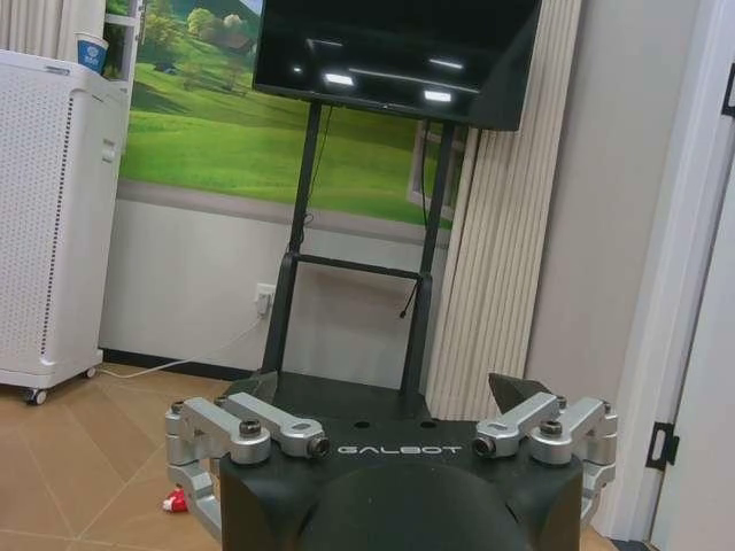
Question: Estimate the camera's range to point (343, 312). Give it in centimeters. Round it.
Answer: Roughly 190 centimeters from the viewpoint.

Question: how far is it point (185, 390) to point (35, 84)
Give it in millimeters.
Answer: Best guess: 1123 millimeters.

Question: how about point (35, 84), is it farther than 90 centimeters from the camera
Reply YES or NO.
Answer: YES

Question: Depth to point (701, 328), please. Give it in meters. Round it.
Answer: Depth: 1.12 meters.

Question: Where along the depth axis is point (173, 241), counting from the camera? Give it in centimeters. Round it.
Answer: The depth is 185 centimeters.

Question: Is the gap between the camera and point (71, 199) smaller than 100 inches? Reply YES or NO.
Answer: YES

